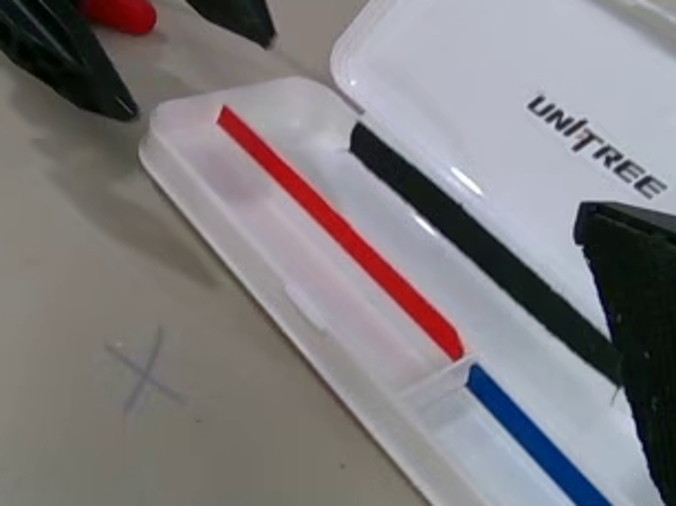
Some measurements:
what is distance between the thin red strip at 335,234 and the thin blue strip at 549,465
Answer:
102 millimeters
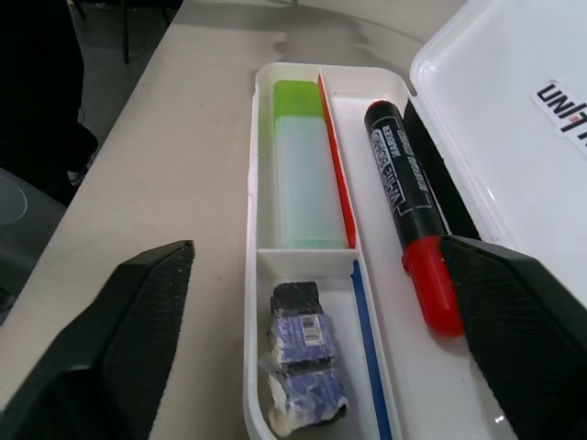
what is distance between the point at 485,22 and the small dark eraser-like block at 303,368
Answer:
188 millimeters
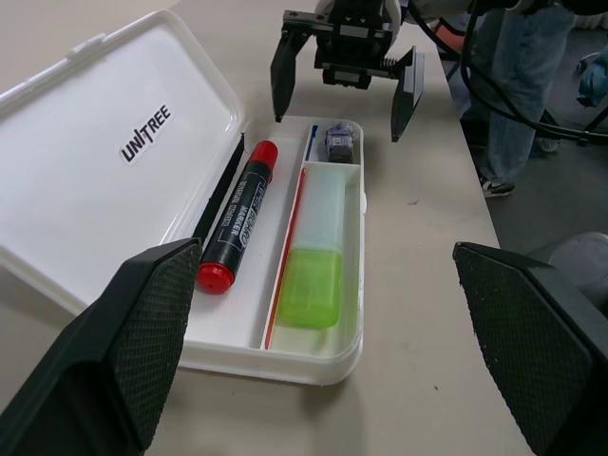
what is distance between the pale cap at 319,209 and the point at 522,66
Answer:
1124 millimeters
